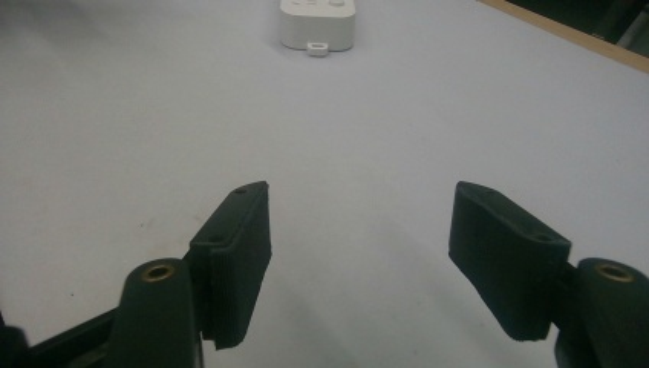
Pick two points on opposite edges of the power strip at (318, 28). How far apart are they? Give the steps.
Actual size ~ 6.6 cm
Edges: (279, 28), (354, 28)
Size in the image = 354 - 279 = 75 px
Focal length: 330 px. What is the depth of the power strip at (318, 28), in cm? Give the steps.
Distance = focal length * actual size / size in the image = 330 * 6.6 / 75 = 29.0 cm
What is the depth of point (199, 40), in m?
0.30
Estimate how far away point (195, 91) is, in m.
0.25
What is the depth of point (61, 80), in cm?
24.7
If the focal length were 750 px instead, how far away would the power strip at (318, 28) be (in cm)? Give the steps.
Distance = focal length * actual size / size in the image = 750 * 6.6 / 75 = 66.0 cm
